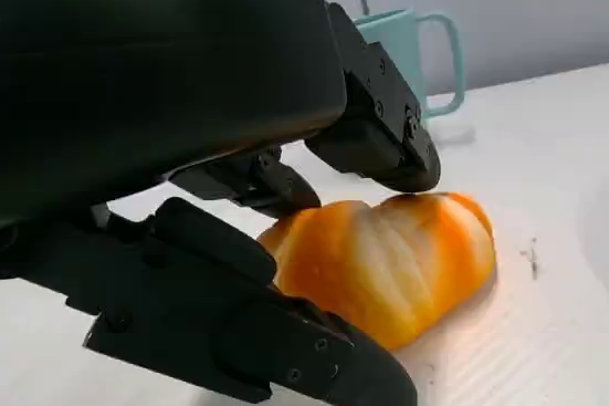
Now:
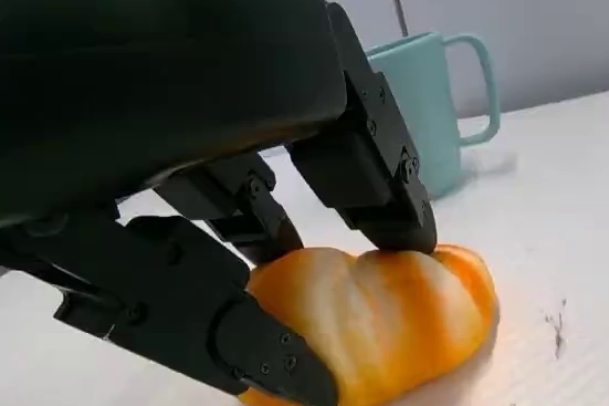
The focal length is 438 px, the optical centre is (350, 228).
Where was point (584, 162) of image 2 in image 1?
[534, 131]
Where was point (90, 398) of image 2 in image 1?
[89, 356]
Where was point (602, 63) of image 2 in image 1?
[541, 49]
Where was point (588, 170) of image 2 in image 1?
[539, 138]
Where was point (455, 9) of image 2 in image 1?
out of view
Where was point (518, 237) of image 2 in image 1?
[487, 193]
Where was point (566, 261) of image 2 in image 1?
[531, 209]
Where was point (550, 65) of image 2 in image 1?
[497, 49]
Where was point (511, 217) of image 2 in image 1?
[477, 177]
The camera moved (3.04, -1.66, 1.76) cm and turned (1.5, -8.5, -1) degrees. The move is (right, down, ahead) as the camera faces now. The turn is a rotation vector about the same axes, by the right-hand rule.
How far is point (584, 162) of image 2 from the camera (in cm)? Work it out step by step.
Match in image 1: (534, 131)
Lens distortion: small
Corrected for the turn = (534, 131) rotated by (-1.5, 8.5, 1) degrees = (617, 140)
Parallax in x = 617 − 584 = 33 px
Pixels from centre = 617 − 350 = 267 px
Depth = (focal length × move right − pixels from centre × move ahead) ÷ parallax = (438 × 3.04 − 267 × 1.76) ÷ 33 = (1331.52 − 469.92) ÷ 33 = 861.6 ÷ 33 = 26.1 cm
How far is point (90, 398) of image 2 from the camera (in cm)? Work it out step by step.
Match in image 1: (89, 356)
Lens distortion: small
Corrected for the turn = (89, 356) rotated by (-1.5, 8.5, 1) degrees = (167, 355)
Parallax in x = 167 − 90 = 77 px
Pixels from centre = 167 − 350 = -183 px
Depth = (focal length × move right − pixels from centre × move ahead) ÷ parallax = (438 × 3.04 − (-183) × 1.76) ÷ 77 = (1331.52 − (-322.08)) ÷ 77 = 1653.6 ÷ 77 = 21.5 cm
